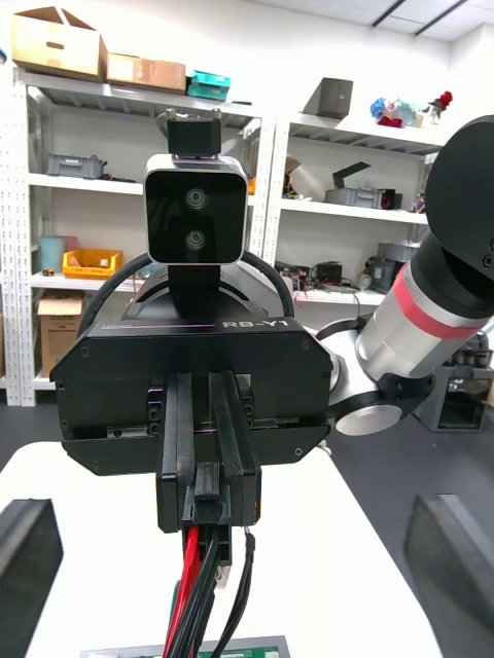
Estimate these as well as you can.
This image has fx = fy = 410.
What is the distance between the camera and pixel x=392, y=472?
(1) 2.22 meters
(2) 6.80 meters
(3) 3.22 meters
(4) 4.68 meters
1
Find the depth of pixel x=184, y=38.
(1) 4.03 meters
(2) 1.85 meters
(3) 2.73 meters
3
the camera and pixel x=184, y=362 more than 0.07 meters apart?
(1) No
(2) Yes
2
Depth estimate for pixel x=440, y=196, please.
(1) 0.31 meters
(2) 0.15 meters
1
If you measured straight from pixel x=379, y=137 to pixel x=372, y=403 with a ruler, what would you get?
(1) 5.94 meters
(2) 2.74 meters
2
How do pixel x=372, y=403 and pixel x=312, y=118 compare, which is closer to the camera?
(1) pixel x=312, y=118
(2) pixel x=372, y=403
2
